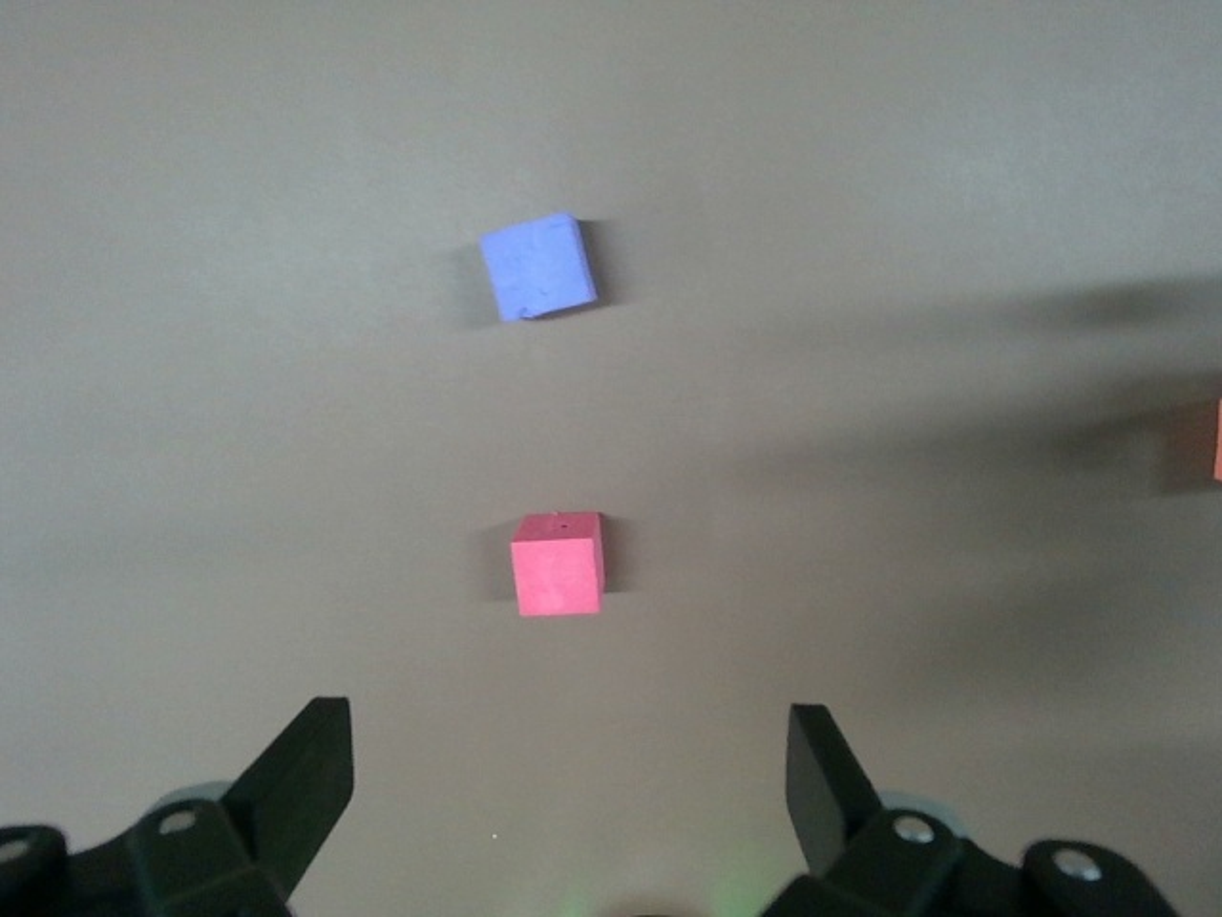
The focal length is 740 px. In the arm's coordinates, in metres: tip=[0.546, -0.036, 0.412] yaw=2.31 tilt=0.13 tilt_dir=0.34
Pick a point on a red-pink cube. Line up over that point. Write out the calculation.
Red-pink cube: at (558, 545)
Spot straight below the gripper: (630, 436)
Offset right in the picture ≈ -0.051 m
Offset up in the picture ≈ -0.070 m
Picture right, in the arm's axes = (cos(yaw), sin(yaw)) = (cos(2.31), sin(2.31)) = (-0.674, 0.739)
Picture up, in the arm's axes = (-sin(yaw), cos(yaw)) = (-0.739, -0.674)
Move = offset right · picture right + offset up · picture up = -0.051 · (-0.674, 0.739) + (-0.070) · (-0.739, -0.674) = (0.086, 0.009) m
Goal = tip + move = (0.546, -0.036) + (0.086, 0.009) = (0.632, -0.027) m
Length of the move = √(0.086² + 0.009²) = 0.086 m
Already lined up (within 0.02 m)? 0.086 ≥ 0.02, so no
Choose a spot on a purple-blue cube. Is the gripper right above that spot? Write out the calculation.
Purple-blue cube: at (537, 258)
Spot straight below the gripper: (630, 436)
Offset right in the picture ≈ -0.057 m
Offset up in the picture ≈ 0.130 m
Picture right, in the arm's axes = (cos(yaw), sin(yaw)) = (cos(2.31), sin(2.31)) = (-0.674, 0.739)
Picture up, in the arm's axes = (-sin(yaw), cos(yaw)) = (-0.739, -0.674)
Move = offset right · picture right + offset up · picture up = -0.057 · (-0.674, 0.739) + 0.130 · (-0.739, -0.674) = (-0.058, -0.130) m
Goal = tip + move = (0.546, -0.036) + (-0.058, -0.130) = (0.488, -0.166) m
Length of the move = √((-0.058)² + (-0.130)²) = 0.142 m
Lined up (within 0.02 m)? 0.142 ≥ 0.02, so no
